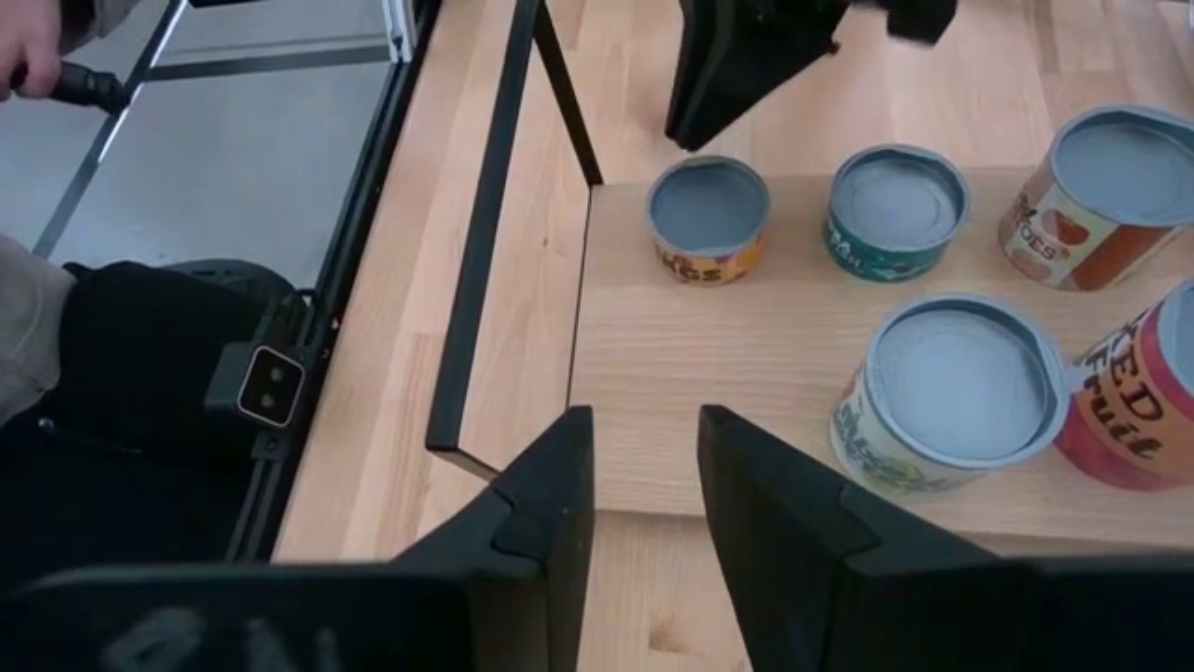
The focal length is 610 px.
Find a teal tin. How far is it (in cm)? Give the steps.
Position in the image: (902, 193)
Endpoints: (887, 281), (909, 146)
Apparent size = √((909 - 887)² + (281 - 146)²) = 137 px
Real size ≈ 7.1 cm
Distance = focal length × real size / apparent size = 610 × 7.1 / 137 = 31.6 cm
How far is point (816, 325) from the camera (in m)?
0.317
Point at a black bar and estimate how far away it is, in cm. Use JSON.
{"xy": [545, 28], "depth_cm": 27.6}
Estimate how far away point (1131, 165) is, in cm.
27.0
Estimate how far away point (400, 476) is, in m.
0.374
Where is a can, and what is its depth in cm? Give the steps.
Position in the image: (956, 400)
Endpoints: (910, 305), (977, 477)
Apparent size = √((977 - 910)² + (477 - 305)²) = 185 px
Real size ≈ 6.4 cm
Distance = focal length × real size / apparent size = 610 × 6.4 / 185 = 21.1 cm
